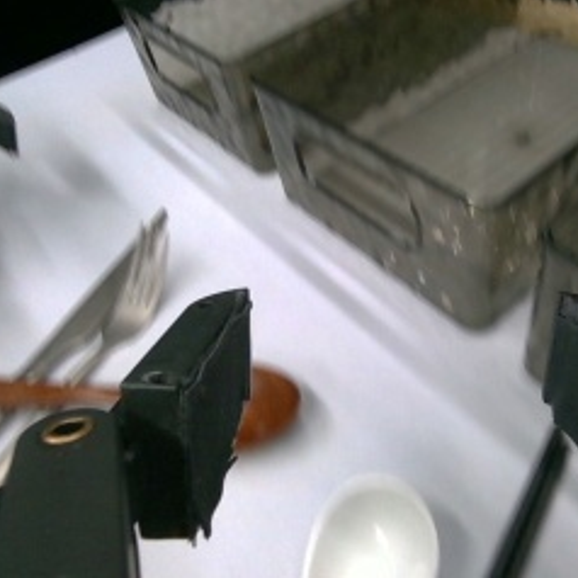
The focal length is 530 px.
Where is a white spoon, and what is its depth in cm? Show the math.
Location: (375, 530)
Edges: (314, 525), (433, 525)
Size in the image = 433 - 314 = 119 px
Real size ≈ 3.9 cm
Depth = focal length · real size / size in the image = 530 · 3.9 / 119 = 17.4 cm
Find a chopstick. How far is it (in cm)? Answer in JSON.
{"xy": [528, 506], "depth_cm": 18.3}
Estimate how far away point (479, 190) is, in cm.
29.3
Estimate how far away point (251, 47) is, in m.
0.439
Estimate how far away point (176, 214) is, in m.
0.319
